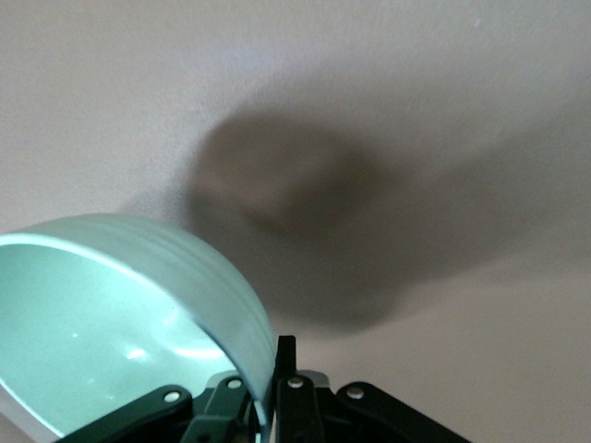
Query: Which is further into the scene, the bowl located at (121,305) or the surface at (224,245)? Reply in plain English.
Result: Between the bowl located at (121,305) and the surface at (224,245), the greater distance from the camera belongs to the surface at (224,245).
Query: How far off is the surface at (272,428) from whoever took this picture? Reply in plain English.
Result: The surface at (272,428) lies at roughly 116 millimetres from the camera.
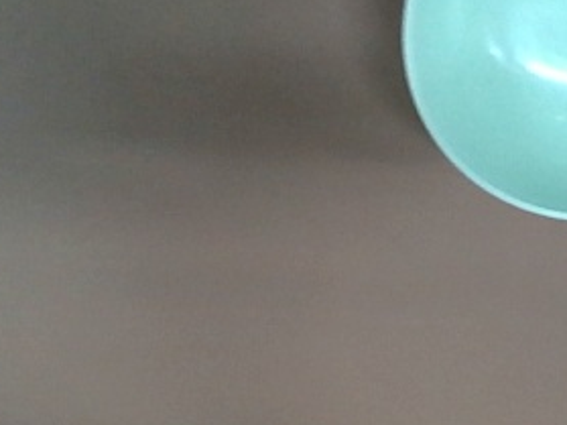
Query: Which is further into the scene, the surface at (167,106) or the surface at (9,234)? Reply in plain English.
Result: Between the surface at (167,106) and the surface at (9,234), the greater distance from the camera belongs to the surface at (9,234).
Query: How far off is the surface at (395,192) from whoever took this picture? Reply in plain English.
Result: The surface at (395,192) lies at roughly 356 millimetres from the camera.
